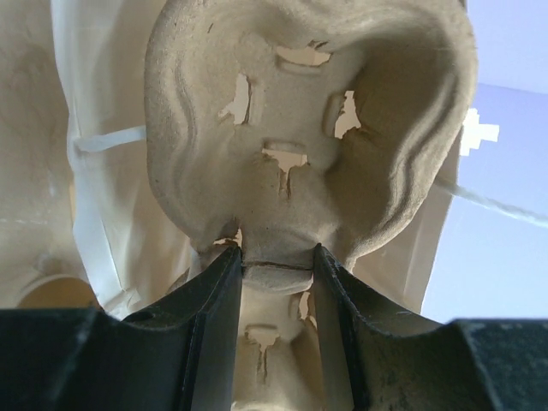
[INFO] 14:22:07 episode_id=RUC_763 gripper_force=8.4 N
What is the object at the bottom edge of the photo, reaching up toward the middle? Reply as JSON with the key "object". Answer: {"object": "black two-fingered gripper"}
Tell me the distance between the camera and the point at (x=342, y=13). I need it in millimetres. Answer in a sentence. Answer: The z-distance from the camera to the point at (x=342, y=13) is 105 millimeters.
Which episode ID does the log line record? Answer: The log line records the episode ID RUC_763.
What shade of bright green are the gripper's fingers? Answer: They're black, not green.
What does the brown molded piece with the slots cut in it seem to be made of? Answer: It seems to be made of molded paper pulp.
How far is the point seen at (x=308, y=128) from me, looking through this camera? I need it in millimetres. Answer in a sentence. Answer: In camera coordinates, the point seen at (x=308, y=128) has a depth of 153 millimeters.
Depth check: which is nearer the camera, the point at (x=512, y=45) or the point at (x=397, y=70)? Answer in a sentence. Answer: Comparing the point at (x=512, y=45) and the point at (x=397, y=70), the smaller distance from the camera belongs to the point at (x=397, y=70).
